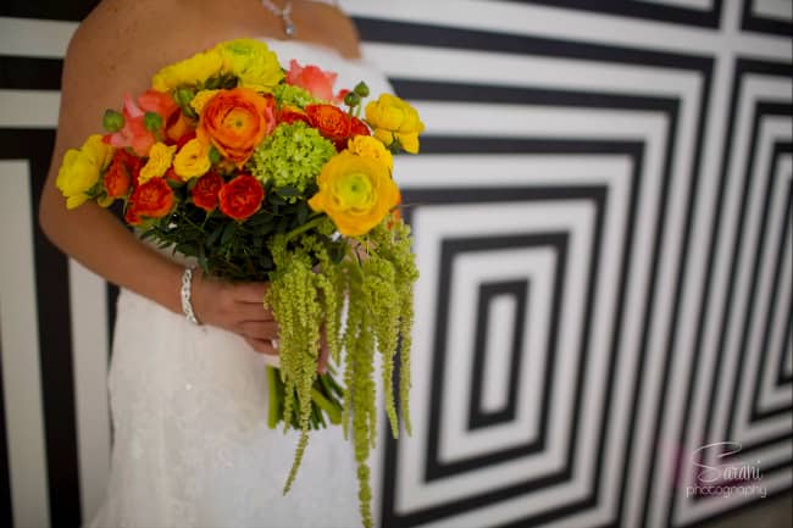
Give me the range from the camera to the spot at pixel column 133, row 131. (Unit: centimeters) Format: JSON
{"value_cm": 66.1}
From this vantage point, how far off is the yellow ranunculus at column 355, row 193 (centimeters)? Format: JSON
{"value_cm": 60.5}
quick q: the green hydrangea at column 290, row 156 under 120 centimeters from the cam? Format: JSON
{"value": true}
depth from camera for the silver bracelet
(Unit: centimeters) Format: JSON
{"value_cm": 79.0}
